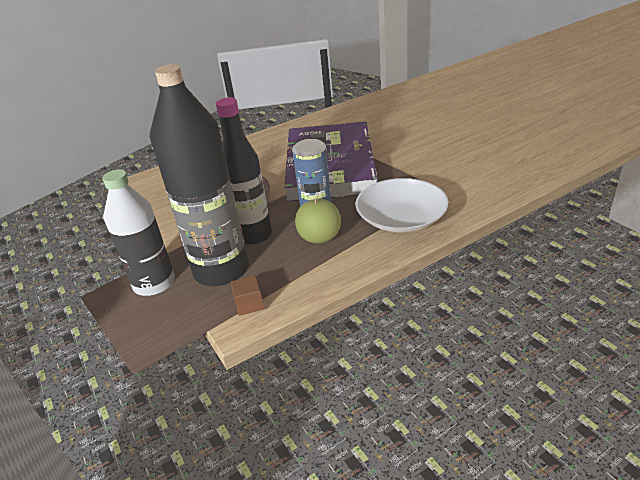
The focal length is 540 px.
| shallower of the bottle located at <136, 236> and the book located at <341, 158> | the bottle |
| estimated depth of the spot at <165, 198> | 1022mm |
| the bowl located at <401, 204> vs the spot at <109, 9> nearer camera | the bowl located at <401, 204> |
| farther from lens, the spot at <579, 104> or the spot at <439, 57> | the spot at <439, 57> |
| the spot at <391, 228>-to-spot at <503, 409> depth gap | 844mm |
